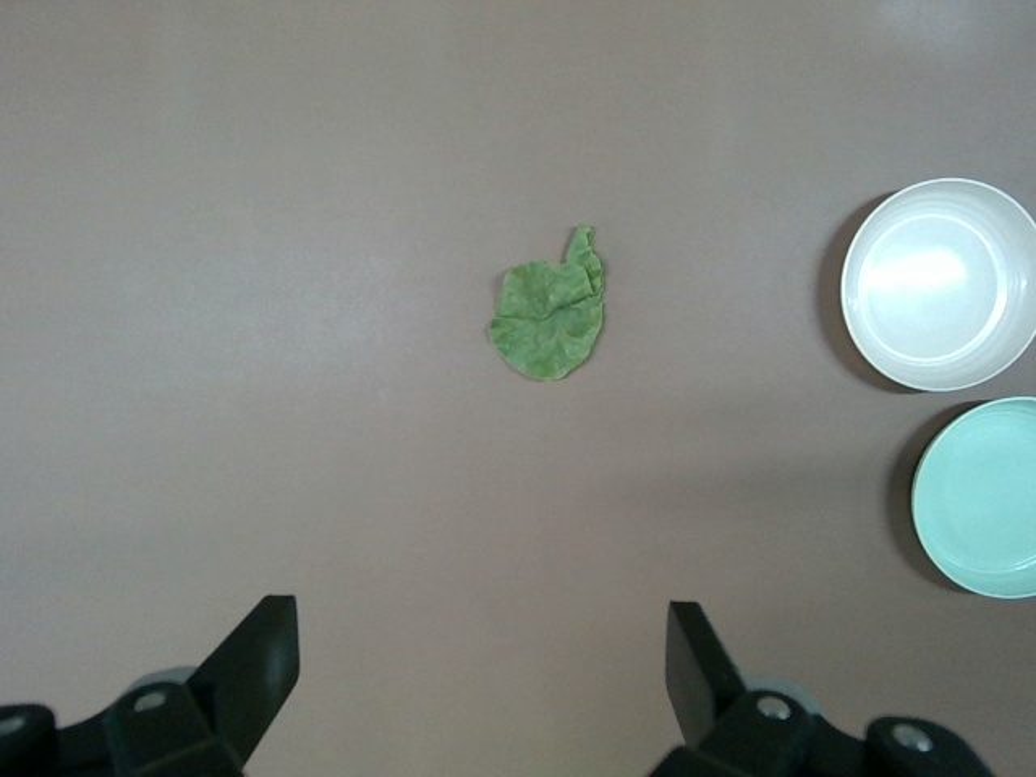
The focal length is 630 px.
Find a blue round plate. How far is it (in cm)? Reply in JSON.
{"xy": [976, 473], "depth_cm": 60.7}
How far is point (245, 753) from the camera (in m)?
0.122
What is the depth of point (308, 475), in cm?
61.7
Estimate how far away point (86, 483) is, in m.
0.617
